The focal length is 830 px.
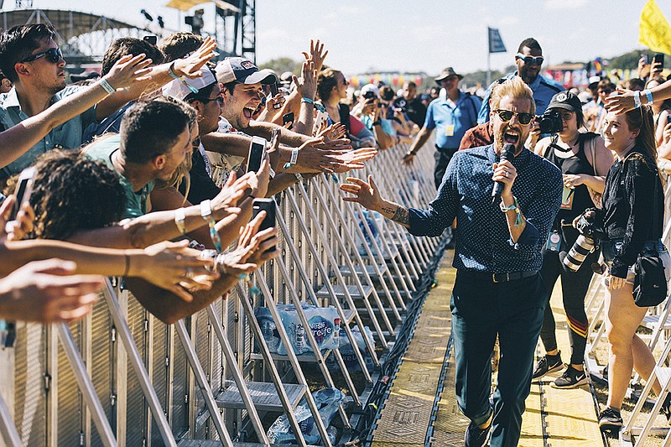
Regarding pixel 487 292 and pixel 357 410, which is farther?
pixel 357 410

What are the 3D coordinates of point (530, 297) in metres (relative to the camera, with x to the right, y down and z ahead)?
(1.00, 0.38, 4.25)

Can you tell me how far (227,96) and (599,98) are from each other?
35.4 feet

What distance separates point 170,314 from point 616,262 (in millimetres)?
3071

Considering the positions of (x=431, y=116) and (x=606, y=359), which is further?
(x=431, y=116)

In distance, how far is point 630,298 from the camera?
5.15 metres

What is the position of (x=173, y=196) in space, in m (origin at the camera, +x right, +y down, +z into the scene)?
(-0.69, -0.11, 3.54)

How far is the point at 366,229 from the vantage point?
27.2 feet

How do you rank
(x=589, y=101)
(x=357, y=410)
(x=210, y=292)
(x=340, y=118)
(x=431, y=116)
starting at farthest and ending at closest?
(x=589, y=101) → (x=431, y=116) → (x=340, y=118) → (x=357, y=410) → (x=210, y=292)

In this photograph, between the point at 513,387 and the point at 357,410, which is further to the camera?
the point at 357,410

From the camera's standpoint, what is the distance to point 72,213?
2674mm

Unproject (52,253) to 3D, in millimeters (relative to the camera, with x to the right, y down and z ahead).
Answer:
(-821, 88, 2416)

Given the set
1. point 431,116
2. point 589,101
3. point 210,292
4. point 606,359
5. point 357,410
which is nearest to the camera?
point 210,292

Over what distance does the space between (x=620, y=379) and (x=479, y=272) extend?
5.73 ft

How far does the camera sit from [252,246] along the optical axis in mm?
2904

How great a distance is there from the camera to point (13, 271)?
8.07 ft

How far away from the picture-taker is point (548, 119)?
18.5ft

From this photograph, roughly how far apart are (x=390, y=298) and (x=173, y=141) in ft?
15.5

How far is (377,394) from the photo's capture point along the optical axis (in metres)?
5.96

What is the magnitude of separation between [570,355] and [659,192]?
1.97m

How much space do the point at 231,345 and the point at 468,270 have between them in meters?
1.63

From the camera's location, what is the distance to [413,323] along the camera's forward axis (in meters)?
7.89

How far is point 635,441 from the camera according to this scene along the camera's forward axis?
527 cm
